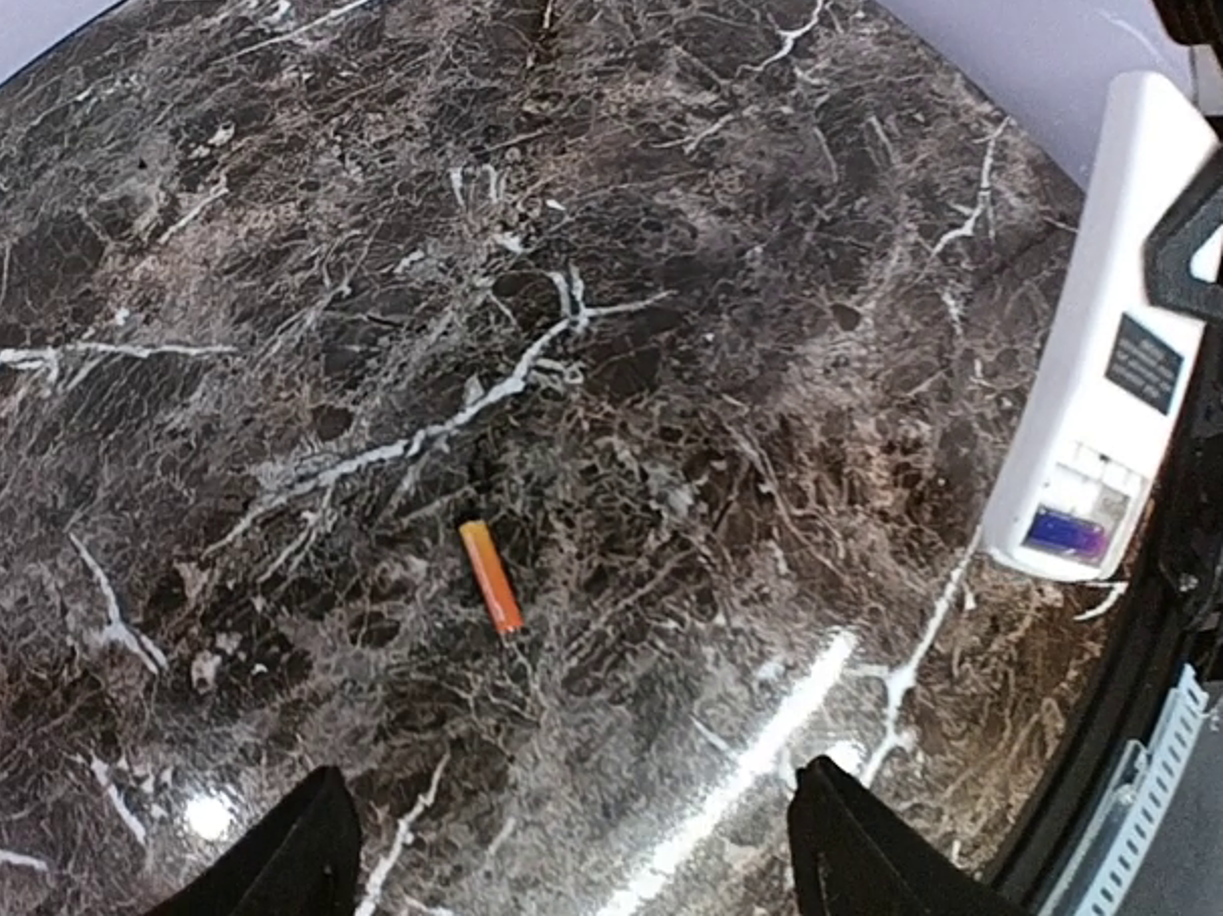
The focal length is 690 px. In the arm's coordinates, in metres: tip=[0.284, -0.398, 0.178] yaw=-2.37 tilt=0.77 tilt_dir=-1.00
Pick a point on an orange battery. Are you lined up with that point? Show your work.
Orange battery: at (485, 561)
Going straight down, the gripper lands at: (496, 719)
Offset right in the picture ≈ -0.005 m
Offset up in the picture ≈ 0.059 m
Picture right, in the arm's axes = (cos(yaw), sin(yaw)) = (cos(-2.37), sin(-2.37)) = (-0.717, -0.697)
Picture up, in the arm's axes = (-sin(yaw), cos(yaw)) = (0.697, -0.717)
Move = offset right · picture right + offset up · picture up = -0.005 · (-0.717, -0.697) + 0.059 · (0.697, -0.717) = (0.045, -0.039) m
Goal = tip + move = (0.284, -0.398) + (0.045, -0.039) = (0.329, -0.437) m
Distance to move = √(0.045² + (-0.039)²) = 0.060 m
Lined up (within 0.02 m)? 0.060 ≥ 0.02, so no
